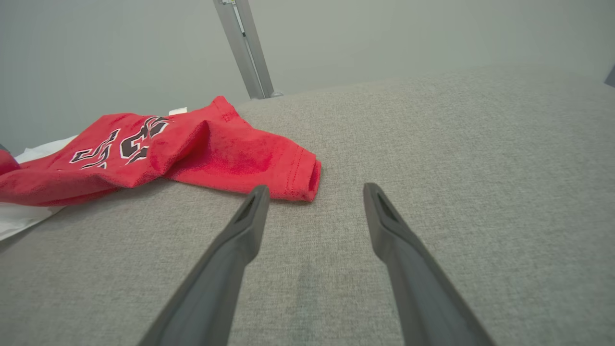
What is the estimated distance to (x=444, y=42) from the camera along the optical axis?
0.572 meters

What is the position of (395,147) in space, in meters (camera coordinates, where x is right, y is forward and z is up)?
(0.077, 0.206, 0.021)

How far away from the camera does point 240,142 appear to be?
0.656 feet

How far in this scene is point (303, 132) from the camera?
0.249m

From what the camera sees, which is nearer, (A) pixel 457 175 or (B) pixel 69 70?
(A) pixel 457 175

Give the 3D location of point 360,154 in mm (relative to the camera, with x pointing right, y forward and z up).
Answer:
(47, 208, 15)

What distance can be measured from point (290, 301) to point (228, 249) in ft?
0.247

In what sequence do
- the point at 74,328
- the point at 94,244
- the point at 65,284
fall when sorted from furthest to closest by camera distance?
1. the point at 94,244
2. the point at 65,284
3. the point at 74,328

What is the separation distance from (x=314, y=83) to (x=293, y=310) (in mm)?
617

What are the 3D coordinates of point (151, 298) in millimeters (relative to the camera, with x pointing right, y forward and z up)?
(-96, 143, -78)

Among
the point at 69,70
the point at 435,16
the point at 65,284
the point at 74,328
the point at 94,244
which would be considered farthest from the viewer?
the point at 69,70

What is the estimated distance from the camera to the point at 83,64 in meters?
0.625

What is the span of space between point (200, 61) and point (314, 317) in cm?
67.3

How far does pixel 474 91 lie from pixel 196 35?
608 mm

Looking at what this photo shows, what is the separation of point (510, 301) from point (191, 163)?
0.787 feet

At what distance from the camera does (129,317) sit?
0.451ft

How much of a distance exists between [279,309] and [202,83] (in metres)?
0.672

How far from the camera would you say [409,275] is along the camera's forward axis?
0.221ft

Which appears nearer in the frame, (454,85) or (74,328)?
(74,328)

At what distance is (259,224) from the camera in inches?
3.48

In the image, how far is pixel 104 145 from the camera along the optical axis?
0.297 m

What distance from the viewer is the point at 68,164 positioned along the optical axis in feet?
0.907

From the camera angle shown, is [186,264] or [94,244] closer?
[186,264]
